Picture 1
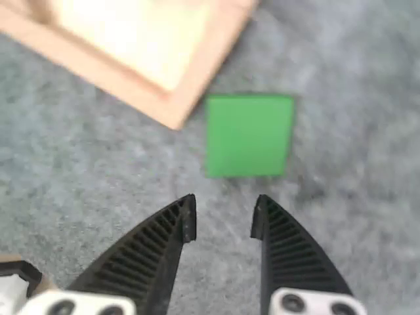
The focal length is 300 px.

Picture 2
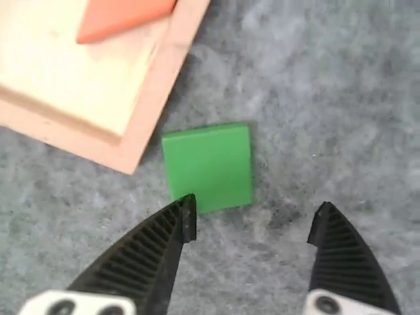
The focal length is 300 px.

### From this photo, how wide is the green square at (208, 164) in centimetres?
About 3.6 centimeters.

